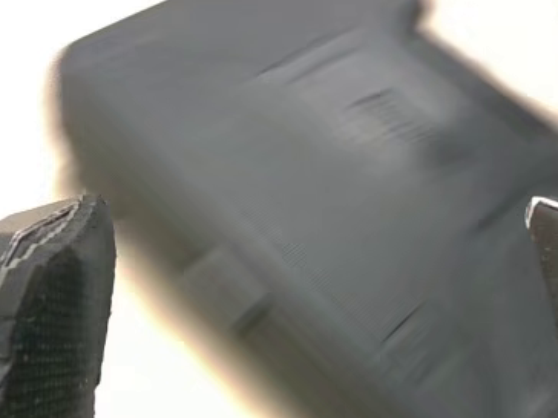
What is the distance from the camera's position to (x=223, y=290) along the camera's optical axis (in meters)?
0.21

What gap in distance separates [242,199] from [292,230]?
0.02 metres

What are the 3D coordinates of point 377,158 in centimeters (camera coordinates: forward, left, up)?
(24.0, -3.9, 2.0)

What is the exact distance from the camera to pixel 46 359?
0.215 feet

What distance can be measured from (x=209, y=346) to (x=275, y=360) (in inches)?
1.03

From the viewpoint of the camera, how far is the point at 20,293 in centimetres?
6.2

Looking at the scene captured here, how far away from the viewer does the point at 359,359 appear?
205 mm

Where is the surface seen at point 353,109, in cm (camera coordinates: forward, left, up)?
(25.1, -3.0, 4.0)

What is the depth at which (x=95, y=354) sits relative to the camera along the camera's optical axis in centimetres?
8.5

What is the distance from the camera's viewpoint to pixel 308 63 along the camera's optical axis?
0.26 metres

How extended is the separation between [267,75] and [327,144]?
40 mm

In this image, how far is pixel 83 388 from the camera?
0.08m

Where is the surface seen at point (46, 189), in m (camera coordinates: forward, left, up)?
(0.258, 0.099, 0.008)

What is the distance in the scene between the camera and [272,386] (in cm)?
21.8

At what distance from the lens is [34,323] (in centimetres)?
6.4
